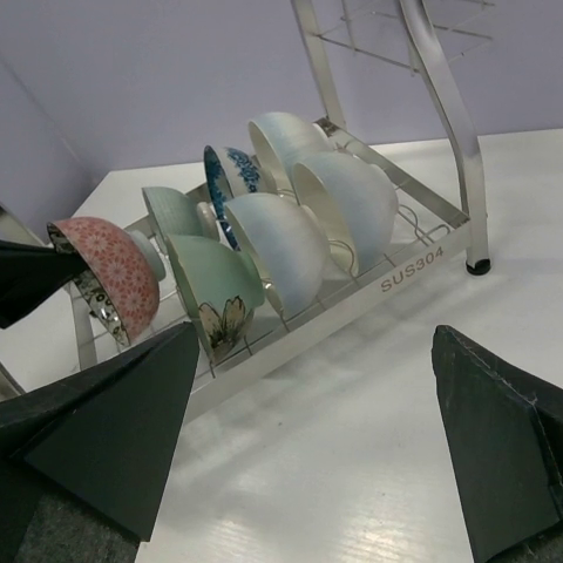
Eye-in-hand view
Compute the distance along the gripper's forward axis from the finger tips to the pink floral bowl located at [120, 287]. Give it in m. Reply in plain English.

The axial distance from the jaws to the pink floral bowl located at [120, 287] is 0.132 m.

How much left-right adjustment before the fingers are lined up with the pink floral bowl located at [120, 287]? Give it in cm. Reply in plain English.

The left-right offset of the pink floral bowl located at [120, 287] with respect to the end effector is 15.1 cm left.

